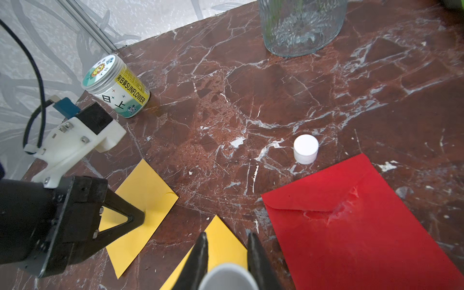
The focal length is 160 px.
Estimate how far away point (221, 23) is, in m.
0.401
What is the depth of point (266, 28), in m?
0.256
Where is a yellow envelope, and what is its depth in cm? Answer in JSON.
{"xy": [144, 189], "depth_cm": 24.5}
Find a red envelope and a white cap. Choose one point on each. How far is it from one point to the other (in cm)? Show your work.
Red envelope: pixel (355, 242), depth ≈ 13.6 cm
White cap: pixel (305, 144), depth ≈ 17.1 cm
Difference across the image ≈ 8.1 cm
Depth difference = 17.1 − 13.6 = 3.5 cm
Total distance = √(difference across the image² + depth difference²) = √(8.1² + 3.5²) = 8.8 cm
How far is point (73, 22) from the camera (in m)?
0.532
